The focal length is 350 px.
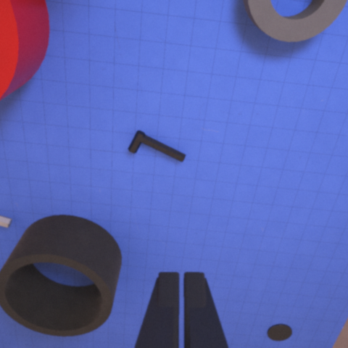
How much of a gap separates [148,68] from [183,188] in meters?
0.095

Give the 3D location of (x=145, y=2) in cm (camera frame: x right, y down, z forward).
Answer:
(-1.7, -10.4, 21.2)

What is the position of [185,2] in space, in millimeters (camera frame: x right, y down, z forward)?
(7, -104, 212)

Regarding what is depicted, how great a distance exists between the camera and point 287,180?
10.66 inches

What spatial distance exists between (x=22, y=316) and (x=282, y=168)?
0.785 ft

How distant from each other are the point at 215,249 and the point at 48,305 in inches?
6.11

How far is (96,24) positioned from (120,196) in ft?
0.422

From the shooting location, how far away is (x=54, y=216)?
0.291m

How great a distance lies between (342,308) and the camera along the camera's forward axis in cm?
33.9

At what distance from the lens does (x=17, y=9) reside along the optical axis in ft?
0.581

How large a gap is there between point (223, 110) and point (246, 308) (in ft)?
0.674

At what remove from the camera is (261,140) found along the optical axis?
0.255m

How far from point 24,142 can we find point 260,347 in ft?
1.019

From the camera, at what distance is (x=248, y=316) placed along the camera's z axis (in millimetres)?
348

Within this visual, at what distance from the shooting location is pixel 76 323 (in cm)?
29.5

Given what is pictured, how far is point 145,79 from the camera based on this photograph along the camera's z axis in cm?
23.5

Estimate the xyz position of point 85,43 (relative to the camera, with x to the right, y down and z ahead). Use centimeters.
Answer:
(-5.7, -8.4, 22.5)

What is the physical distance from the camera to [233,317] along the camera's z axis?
34.9 cm
